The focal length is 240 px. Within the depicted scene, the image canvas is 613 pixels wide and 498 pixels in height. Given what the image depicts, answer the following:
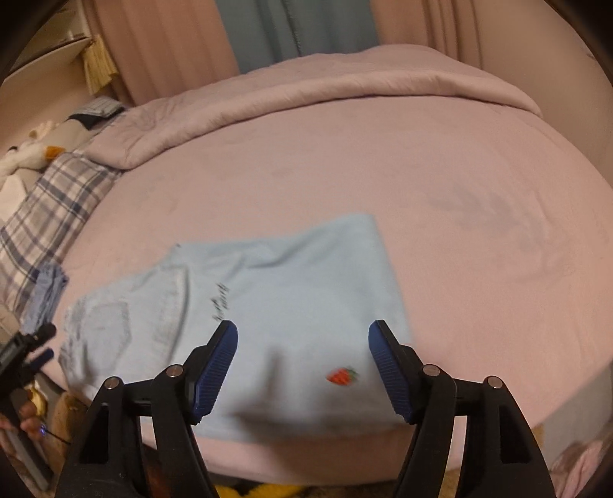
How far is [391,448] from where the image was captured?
0.348 feet

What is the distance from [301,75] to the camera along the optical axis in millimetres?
625

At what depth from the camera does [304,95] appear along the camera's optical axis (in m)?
0.488

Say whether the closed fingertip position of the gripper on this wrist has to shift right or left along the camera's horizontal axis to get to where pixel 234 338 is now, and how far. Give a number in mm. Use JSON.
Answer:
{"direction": "left", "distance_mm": 36}

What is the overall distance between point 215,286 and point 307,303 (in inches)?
3.79

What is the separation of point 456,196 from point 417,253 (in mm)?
102

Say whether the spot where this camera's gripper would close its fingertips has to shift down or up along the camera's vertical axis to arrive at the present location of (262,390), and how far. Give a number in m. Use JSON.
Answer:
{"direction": "down", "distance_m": 0.055}

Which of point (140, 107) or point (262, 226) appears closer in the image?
point (262, 226)

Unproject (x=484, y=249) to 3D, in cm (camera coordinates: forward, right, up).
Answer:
(16.9, 16.5, 1.2)

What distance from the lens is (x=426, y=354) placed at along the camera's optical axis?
0.447 feet

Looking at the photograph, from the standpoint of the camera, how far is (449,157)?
10.24 inches

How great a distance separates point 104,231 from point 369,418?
643mm

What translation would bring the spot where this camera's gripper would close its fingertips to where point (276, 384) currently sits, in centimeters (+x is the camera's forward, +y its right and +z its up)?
(2.1, -2.1, -4.9)

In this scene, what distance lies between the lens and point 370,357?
14.7cm

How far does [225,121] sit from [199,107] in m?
0.210

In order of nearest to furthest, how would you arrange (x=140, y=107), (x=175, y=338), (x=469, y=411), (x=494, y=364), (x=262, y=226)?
(x=469, y=411)
(x=494, y=364)
(x=175, y=338)
(x=262, y=226)
(x=140, y=107)

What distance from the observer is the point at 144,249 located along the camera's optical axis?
0.309 metres

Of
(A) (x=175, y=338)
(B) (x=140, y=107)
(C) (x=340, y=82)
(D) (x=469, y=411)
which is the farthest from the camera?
(B) (x=140, y=107)

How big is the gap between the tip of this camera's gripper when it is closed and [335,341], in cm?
4.2

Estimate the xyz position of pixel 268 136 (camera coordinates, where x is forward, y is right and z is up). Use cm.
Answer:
(43.5, -7.3, 26.4)

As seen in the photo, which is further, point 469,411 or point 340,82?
point 340,82

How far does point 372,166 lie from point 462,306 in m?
0.210

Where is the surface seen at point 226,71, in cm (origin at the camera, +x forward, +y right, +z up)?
(97.3, -44.9, 112.3)

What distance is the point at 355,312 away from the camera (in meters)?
0.170

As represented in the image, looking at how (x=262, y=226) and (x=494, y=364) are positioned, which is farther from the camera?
(x=262, y=226)

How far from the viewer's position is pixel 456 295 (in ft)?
0.507

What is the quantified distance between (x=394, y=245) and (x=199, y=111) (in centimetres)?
73.0
